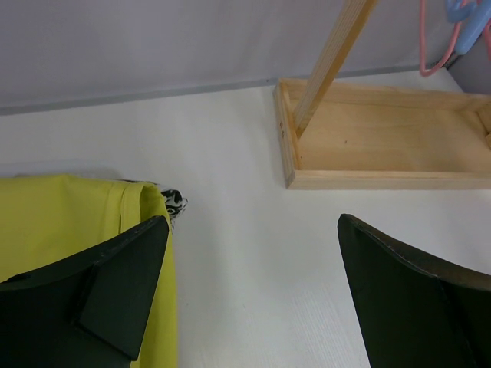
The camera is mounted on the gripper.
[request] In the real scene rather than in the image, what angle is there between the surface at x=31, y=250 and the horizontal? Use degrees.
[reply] 10°
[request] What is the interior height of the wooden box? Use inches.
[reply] 1.8 inches
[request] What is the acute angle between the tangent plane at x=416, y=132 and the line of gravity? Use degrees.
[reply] 90°
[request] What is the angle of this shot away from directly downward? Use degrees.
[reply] 28°
